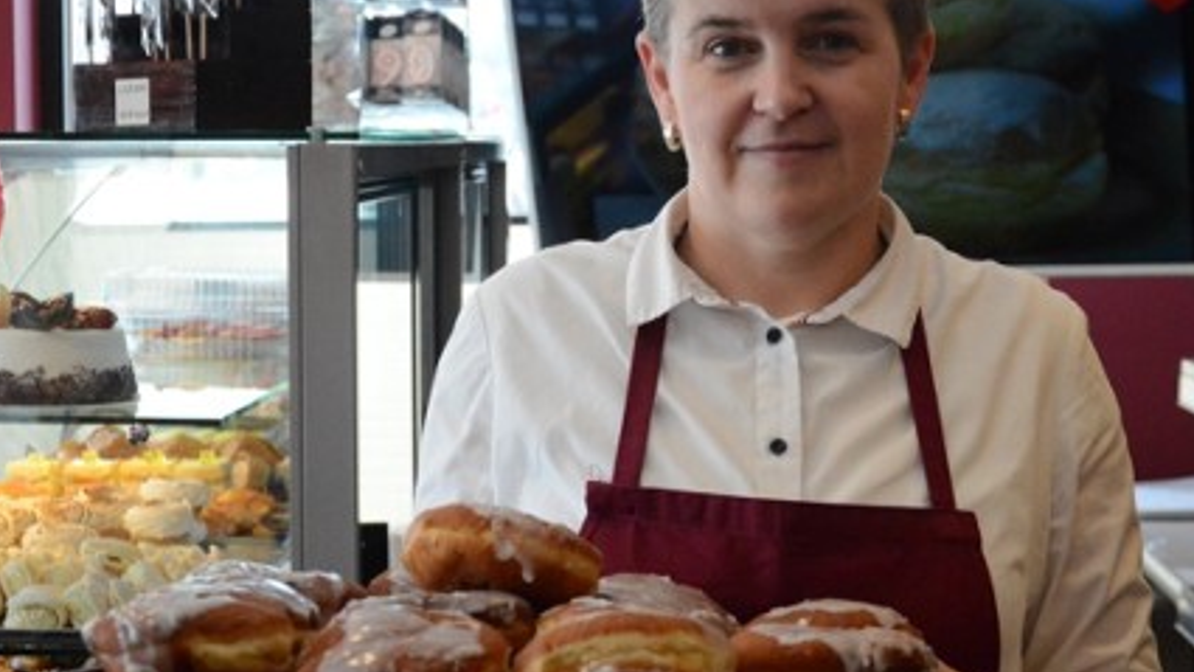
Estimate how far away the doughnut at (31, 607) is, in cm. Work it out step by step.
Endpoints: (2, 621), (68, 621)
Physical size ≈ 7.9 cm
Size in the image = 68 - 2 = 66 px
Focal length ≈ 2240 px
Distance from the camera = focal length · physical size / size in the image = 2240 · 7.9 / 66 = 268.1 cm
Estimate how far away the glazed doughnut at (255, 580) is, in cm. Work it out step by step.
Endpoints: (180, 579), (365, 594)
Physical size ≈ 13.4 cm
Size in the image = √((365 - 180)² + (594 - 579)²) = 186 px
Distance from the camera = focal length · physical size / size in the image = 2240 · 13.4 / 186 = 161.4 cm
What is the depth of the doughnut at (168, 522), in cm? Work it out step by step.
Endpoints: (122, 525), (202, 523)
Physical size ≈ 9.9 cm
Size in the image = √((202 - 122)² + (525 - 523)²) = 80 px
Distance from the camera = focal length · physical size / size in the image = 2240 · 9.9 / 80 = 277.2 cm
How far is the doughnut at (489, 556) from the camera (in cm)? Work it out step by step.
Endpoints: (402, 540), (602, 573)
Physical size ≈ 14.6 cm
Size in the image = √((602 - 402)² + (573 - 540)²) = 203 px
Distance from the camera = focal length · physical size / size in the image = 2240 · 14.6 / 203 = 161.1 cm
